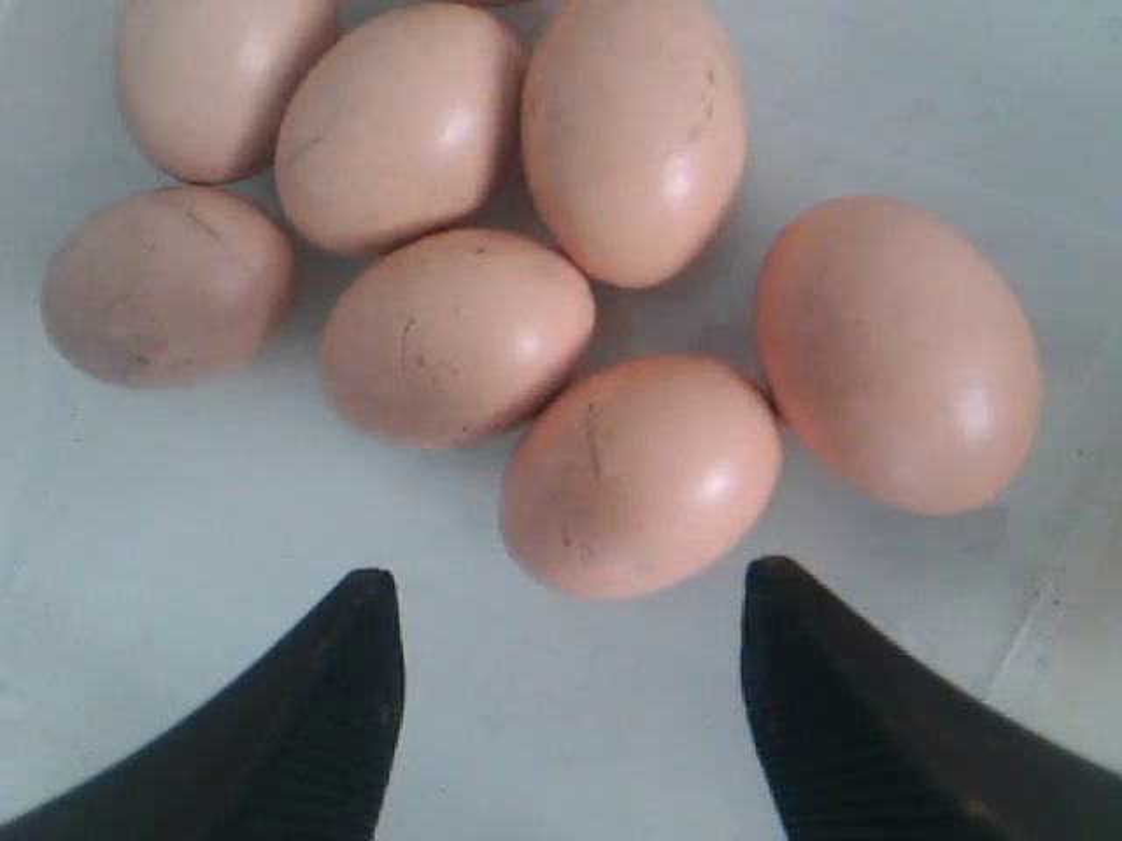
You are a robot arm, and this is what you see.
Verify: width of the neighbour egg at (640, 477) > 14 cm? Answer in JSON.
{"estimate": false}
